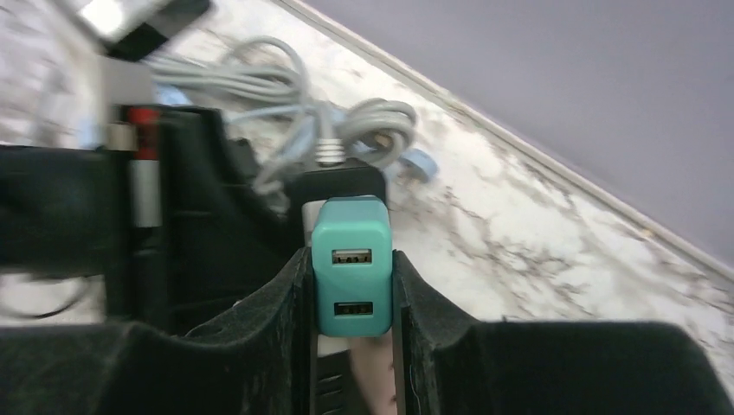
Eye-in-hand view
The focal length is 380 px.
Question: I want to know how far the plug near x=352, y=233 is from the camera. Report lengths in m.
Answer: From the lens, the plug near x=352, y=233 is about 0.118 m away.

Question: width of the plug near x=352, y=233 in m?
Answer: The plug near x=352, y=233 is approximately 0.025 m in width.

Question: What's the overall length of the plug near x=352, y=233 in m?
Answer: At full length, the plug near x=352, y=233 measures close to 0.050 m.

